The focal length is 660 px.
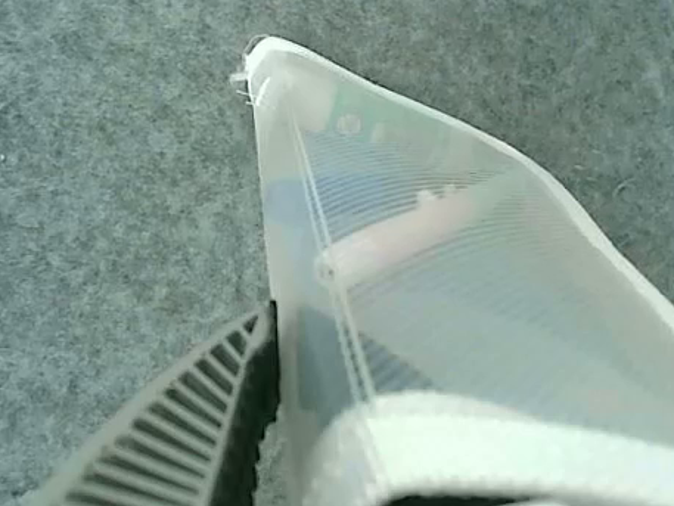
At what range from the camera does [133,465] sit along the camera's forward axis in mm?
91

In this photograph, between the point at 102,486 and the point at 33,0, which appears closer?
the point at 102,486

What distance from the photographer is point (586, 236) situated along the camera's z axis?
28.6 centimetres

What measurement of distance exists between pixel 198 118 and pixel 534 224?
14.4 centimetres

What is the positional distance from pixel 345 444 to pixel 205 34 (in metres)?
0.200

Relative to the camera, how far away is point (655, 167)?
0.288 meters

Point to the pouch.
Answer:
(472, 278)

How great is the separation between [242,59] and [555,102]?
0.428 ft

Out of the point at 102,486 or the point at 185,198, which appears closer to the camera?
the point at 102,486

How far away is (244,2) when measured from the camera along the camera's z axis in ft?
0.832

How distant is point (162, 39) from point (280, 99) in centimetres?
4.8

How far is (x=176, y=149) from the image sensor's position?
25.3 cm

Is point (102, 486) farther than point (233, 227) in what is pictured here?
No

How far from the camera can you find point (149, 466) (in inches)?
3.54

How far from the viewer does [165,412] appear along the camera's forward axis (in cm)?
10.1

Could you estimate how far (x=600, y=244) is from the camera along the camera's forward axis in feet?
0.941

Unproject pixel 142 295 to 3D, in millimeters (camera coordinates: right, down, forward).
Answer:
(-74, 16, 254)

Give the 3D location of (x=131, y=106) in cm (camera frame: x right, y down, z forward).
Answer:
(-7.6, -5.4, 24.9)
